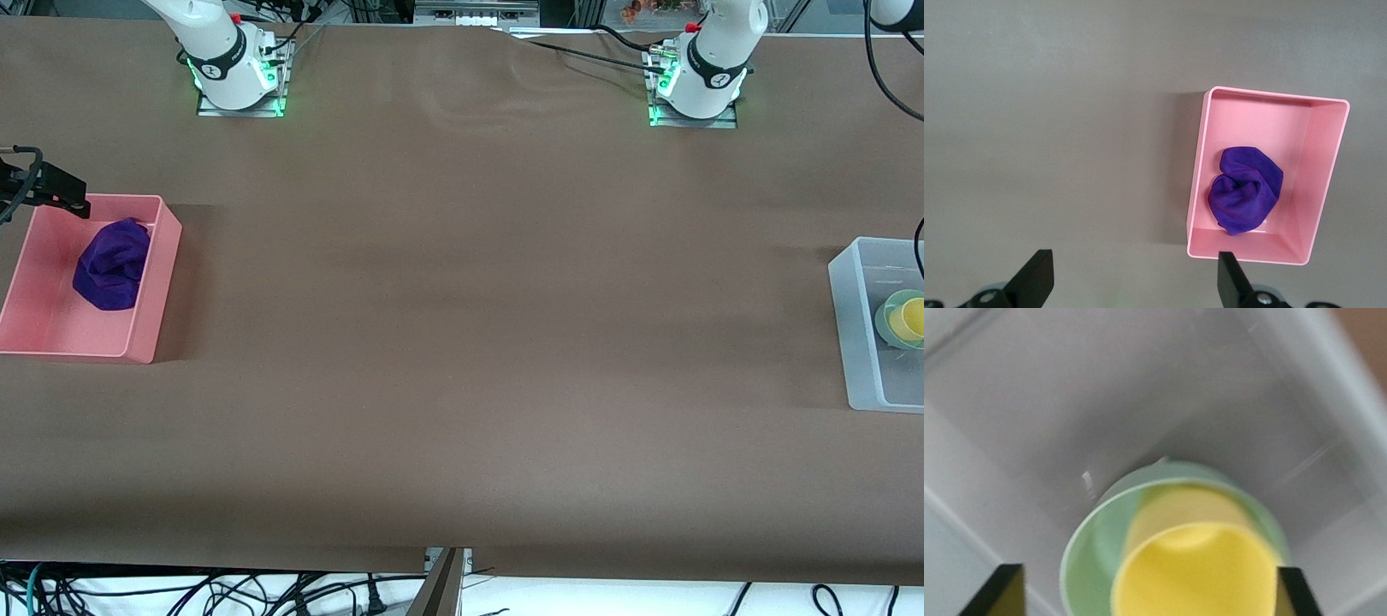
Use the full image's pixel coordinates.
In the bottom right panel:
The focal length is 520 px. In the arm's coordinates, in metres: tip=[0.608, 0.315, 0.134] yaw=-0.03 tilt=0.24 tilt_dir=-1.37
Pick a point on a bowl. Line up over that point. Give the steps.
Bowl: at (1090, 559)
Where the gripper would land: (1150, 418)
Offset right in the picture ≈ -0.034 m
Offset up in the picture ≈ -0.060 m
Picture right, in the arm's axes = (cos(yaw), sin(yaw)) = (cos(-0.03), sin(-0.03)) = (1.000, -0.030)
Picture up, in the arm's axes = (-sin(yaw), cos(yaw)) = (0.030, 1.000)
Move = offset right × picture right + offset up × picture up = -0.034 × (1.000, -0.030) + (-0.060) × (0.030, 1.000) = (-0.036, -0.059) m
Goal = tip + move = (0.608, 0.315) + (-0.036, -0.059) = (0.572, 0.256) m
Distance to move = √((-0.036)² + (-0.059)²) = 0.069 m
Lined up before the move (within 0.02 m)? 0.069 ≥ 0.02, so no
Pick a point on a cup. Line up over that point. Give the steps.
Cup: at (1193, 596)
Where the gripper would land: (1150, 418)
Offset right in the picture ≈ 0.018 m
Offset up in the picture ≈ -0.072 m
Picture right, in the arm's axes = (cos(yaw), sin(yaw)) = (cos(-0.03), sin(-0.03)) = (1.000, -0.030)
Picture up, in the arm's axes = (-sin(yaw), cos(yaw)) = (0.030, 1.000)
Move = offset right × picture right + offset up × picture up = 0.018 × (1.000, -0.030) + (-0.072) × (0.030, 1.000) = (0.016, -0.073) m
Goal = tip + move = (0.608, 0.315) + (0.016, -0.073) = (0.624, 0.242) m
Distance to move = √(0.016² + (-0.073)²) = 0.075 m
Lined up before the move (within 0.02 m)? 0.075 ≥ 0.02, so no
